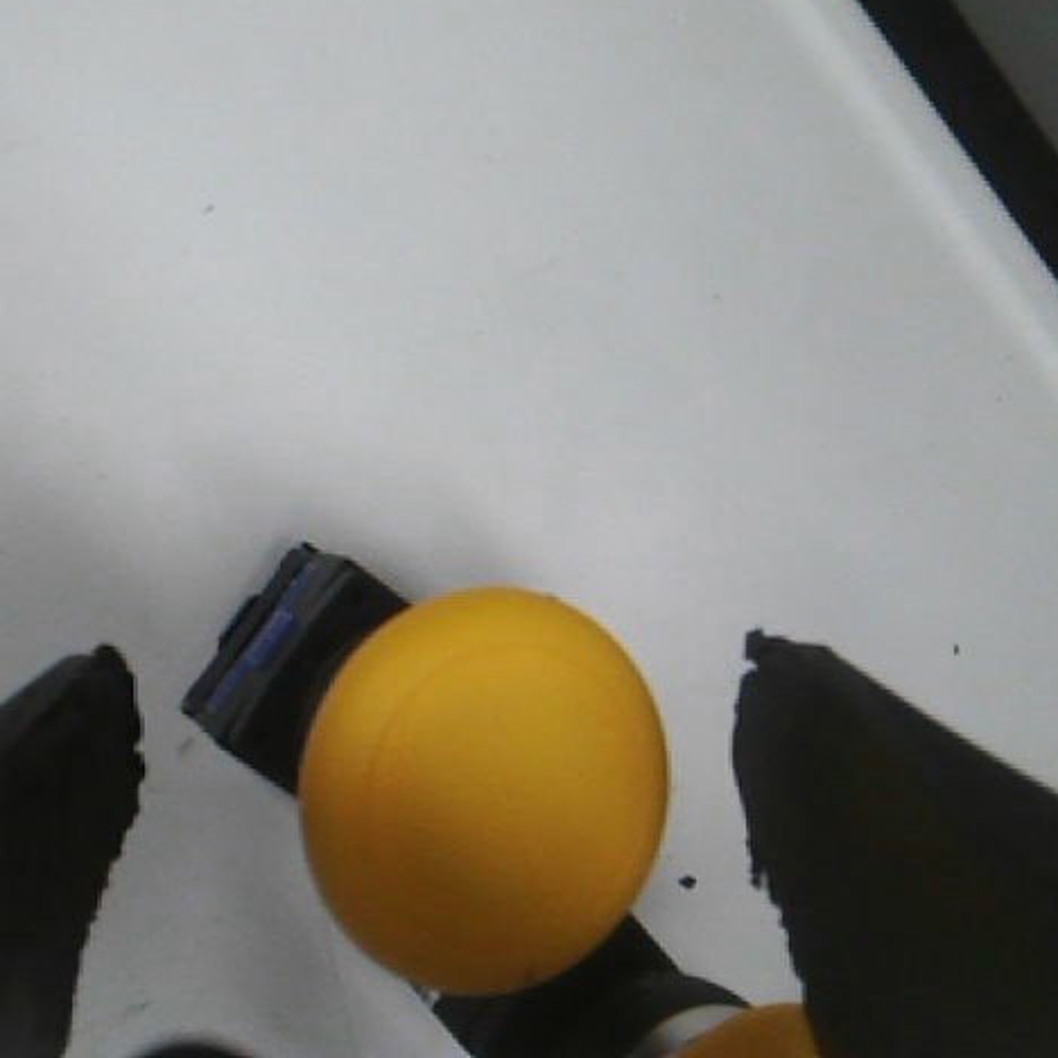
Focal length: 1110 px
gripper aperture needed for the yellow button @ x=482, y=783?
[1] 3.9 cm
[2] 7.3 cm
[1]

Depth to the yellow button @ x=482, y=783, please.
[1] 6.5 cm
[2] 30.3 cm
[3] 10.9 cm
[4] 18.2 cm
[3]

